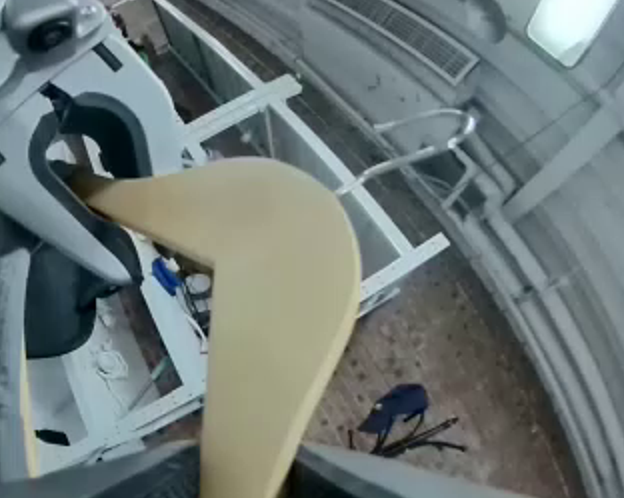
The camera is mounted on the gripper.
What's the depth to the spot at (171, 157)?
About 14 cm.
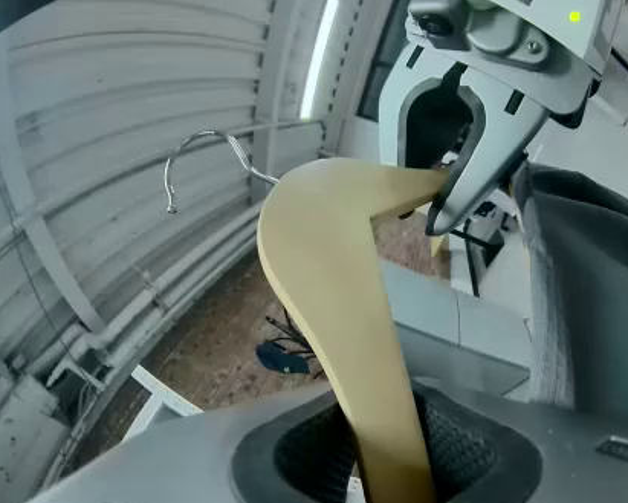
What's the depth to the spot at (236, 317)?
About 175 cm.
